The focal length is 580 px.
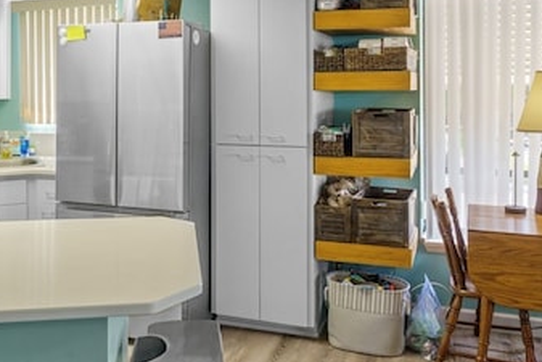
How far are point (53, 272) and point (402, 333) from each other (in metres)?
2.22

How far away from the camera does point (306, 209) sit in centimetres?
341

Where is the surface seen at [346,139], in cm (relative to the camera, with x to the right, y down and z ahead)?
(44, -25, 344)

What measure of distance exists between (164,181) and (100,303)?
202 centimetres

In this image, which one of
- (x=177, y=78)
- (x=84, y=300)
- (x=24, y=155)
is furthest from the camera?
(x=24, y=155)

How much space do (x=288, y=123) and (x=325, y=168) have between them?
0.34 m

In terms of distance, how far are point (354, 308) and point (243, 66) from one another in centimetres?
154

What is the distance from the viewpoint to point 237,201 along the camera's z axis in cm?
354

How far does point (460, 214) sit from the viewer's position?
3.67 m

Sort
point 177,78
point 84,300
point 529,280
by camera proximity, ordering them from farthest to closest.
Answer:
1. point 177,78
2. point 529,280
3. point 84,300

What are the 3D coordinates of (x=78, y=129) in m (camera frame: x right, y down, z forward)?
(-1.19, -0.32, 3.52)

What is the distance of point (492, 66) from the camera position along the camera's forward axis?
3.52 metres

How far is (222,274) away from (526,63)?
2210 mm

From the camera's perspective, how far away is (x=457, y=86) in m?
3.60

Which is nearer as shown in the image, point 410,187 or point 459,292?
point 459,292

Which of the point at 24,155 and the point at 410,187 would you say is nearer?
the point at 410,187

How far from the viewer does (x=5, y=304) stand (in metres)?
1.34

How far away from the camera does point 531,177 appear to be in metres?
3.51

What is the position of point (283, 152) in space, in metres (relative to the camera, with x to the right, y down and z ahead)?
(0.07, -0.17, 3.43)

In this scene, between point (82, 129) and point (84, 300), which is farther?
point (82, 129)

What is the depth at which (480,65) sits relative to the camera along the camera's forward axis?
3.54m

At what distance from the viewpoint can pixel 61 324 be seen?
142 centimetres

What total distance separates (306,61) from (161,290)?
2.16 meters
